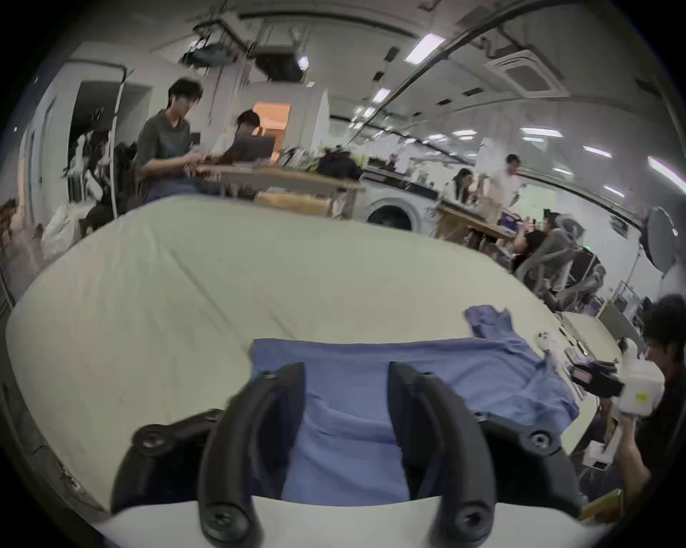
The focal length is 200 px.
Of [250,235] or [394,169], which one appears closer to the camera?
[250,235]

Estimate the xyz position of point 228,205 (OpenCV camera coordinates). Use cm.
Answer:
(-53.7, -32.6, 82.1)

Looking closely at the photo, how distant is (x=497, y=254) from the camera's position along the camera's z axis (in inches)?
54.90

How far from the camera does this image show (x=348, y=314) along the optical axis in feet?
1.248

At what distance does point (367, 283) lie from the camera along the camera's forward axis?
1.625ft

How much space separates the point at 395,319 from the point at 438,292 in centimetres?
23.1

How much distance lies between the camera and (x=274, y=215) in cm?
81.6

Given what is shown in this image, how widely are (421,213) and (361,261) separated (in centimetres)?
98.4

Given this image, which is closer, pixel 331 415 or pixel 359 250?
pixel 331 415

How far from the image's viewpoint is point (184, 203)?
72.6cm

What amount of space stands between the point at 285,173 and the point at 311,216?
0.300m

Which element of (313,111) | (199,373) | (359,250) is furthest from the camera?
(313,111)

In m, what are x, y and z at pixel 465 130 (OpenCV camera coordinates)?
(4.363, -5.162, 5.190)

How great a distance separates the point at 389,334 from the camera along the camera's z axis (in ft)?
1.171

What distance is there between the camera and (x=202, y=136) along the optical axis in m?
3.781

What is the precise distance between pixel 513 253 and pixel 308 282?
1.703 meters

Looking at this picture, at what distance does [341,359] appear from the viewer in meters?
0.281

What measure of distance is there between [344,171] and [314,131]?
533.8 centimetres

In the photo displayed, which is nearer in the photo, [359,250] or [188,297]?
[188,297]

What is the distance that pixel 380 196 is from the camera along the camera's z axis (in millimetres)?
1268

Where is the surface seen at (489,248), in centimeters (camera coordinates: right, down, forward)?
(134.2, -24.2, 155.6)

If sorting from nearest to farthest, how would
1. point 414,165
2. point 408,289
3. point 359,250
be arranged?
point 408,289
point 359,250
point 414,165

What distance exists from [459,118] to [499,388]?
9.030 metres
